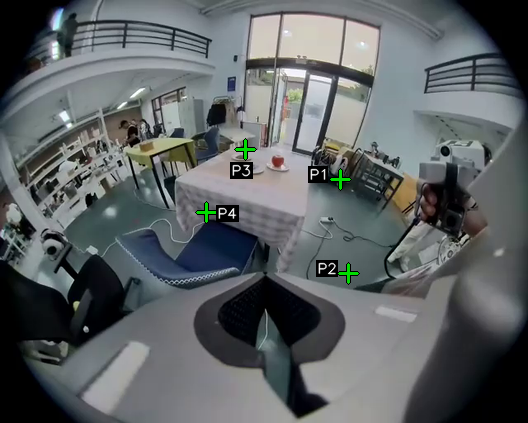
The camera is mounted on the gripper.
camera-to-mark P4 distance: 30.8 in.
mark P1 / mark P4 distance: 101.7 in.
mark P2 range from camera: 41.3 in.
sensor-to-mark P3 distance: 42.6 in.
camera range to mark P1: 90.6 in.
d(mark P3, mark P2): 62.9 in.
